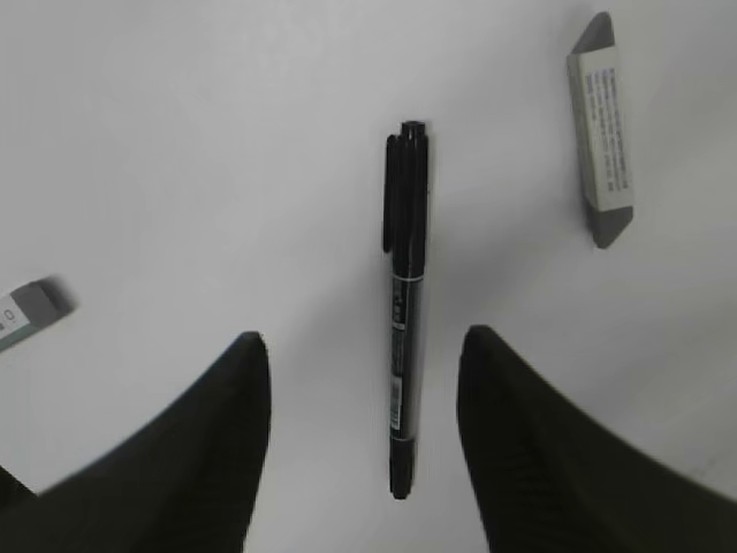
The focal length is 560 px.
So is the pen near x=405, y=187 left of the fingers, or right of them?

Right

How far forward until the jaws are level with the eraser near x=594, y=74 in inches?

2.0 inches

Determine the left-right offset of the eraser near x=594, y=74 from the fingertips. Report lengths in inches.

2.4 inches right

In this picture, how far from the camera is the pen in inches?

6.6 inches

What is the up/down distance the TCP must travel in the tool frame to align with the pen in inches?

0.9 inches up

State the up/down offset of the eraser near x=594, y=74 from the gripper's pointing line in the end effector's frame. Report lengths in inches.

2.2 inches up

